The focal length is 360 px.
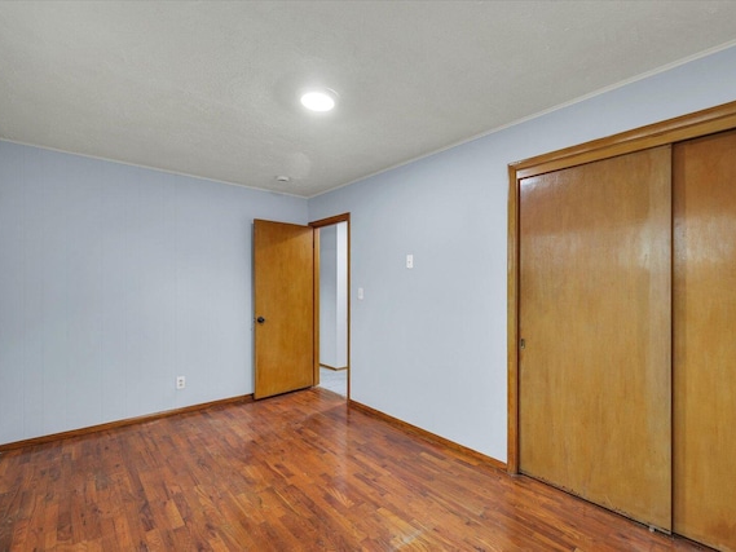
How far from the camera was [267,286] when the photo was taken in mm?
4179

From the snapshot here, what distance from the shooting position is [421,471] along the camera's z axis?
2.50 m

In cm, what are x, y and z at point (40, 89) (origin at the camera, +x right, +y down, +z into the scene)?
(-188, -107, 209)

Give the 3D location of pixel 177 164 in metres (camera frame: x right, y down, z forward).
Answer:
(-1.80, -1.05, 3.42)

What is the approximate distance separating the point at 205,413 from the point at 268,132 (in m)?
2.84

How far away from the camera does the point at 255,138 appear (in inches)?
110

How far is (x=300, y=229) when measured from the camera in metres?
4.47

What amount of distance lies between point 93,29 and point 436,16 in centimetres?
148

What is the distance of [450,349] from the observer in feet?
9.36

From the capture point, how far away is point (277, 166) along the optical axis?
3.43m

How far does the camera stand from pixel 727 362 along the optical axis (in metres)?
1.67

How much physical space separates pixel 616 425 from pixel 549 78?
1.98 m

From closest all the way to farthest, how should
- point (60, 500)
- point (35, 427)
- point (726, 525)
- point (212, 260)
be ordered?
1. point (726, 525)
2. point (60, 500)
3. point (35, 427)
4. point (212, 260)

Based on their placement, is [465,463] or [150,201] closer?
[465,463]

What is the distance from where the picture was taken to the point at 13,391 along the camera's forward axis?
9.46ft

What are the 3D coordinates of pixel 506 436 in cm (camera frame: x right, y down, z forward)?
(96, 112, 245)

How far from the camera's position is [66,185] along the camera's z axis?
3.13 metres

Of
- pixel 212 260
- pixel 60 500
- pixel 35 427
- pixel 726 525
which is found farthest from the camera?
pixel 212 260

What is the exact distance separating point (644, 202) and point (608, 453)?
1431 millimetres

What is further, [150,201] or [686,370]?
[150,201]

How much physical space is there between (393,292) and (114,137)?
2.60 meters

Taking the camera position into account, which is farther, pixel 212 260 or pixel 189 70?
pixel 212 260

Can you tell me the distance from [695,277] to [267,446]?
3.05m
